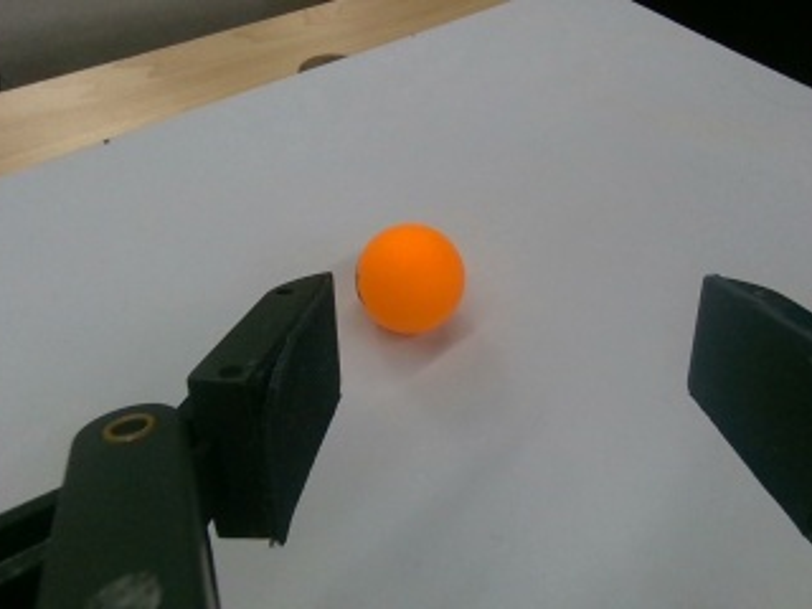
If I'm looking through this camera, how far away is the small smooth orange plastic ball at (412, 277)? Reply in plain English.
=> About 19.1 centimetres from the camera.
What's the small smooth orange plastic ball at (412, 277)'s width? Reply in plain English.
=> Just about 3.8 centimetres.
